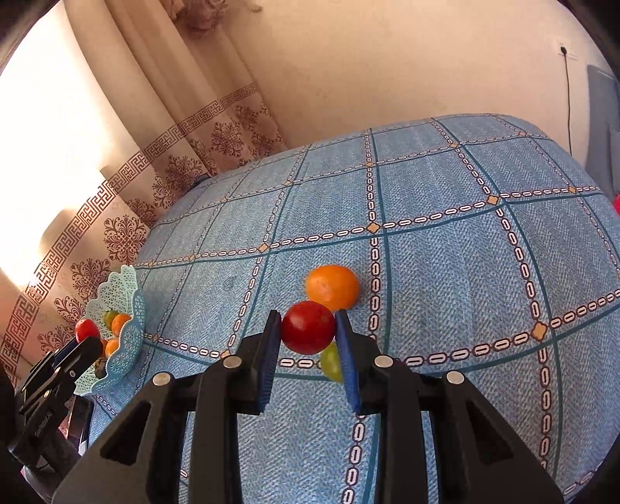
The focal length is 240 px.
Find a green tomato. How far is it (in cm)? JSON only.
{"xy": [330, 363], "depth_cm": 14.0}
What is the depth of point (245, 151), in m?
0.75
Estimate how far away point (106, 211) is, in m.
0.39
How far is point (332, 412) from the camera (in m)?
0.14
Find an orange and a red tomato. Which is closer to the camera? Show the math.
Orange: pixel (332, 286), depth ~ 17.2 cm
Red tomato: pixel (309, 326), depth ~ 11.3 cm
Depths: 11.3 < 17.2
Answer: red tomato
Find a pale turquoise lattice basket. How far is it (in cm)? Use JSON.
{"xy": [121, 294], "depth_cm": 30.9}
